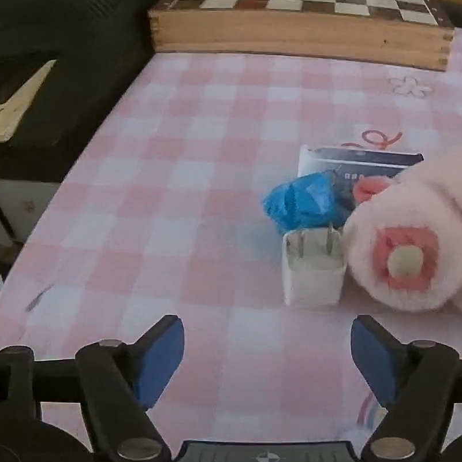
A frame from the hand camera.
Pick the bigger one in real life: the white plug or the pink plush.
the pink plush
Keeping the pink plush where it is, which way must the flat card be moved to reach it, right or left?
right
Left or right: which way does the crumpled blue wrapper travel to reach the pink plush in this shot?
right
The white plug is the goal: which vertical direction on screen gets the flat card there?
down
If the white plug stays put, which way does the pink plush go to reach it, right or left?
left
